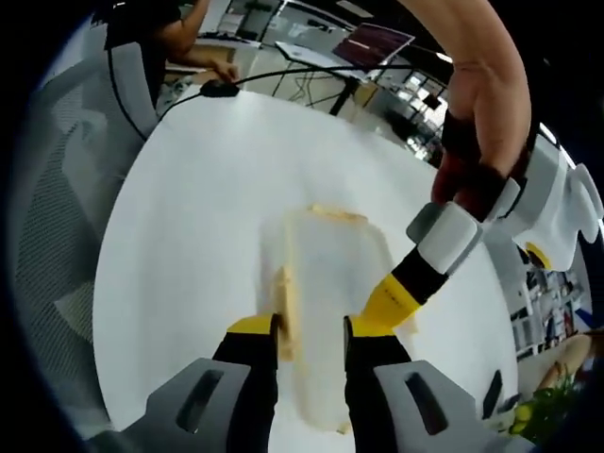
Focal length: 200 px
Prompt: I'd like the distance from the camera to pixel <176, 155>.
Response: About 221 millimeters.

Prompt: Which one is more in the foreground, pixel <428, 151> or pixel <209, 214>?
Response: Pixel <209, 214>.

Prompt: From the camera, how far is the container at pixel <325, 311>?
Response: About 198 millimeters.

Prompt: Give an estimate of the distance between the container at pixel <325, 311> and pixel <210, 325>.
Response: About 115 millimeters.

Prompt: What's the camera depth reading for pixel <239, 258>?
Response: About 190 millimeters.

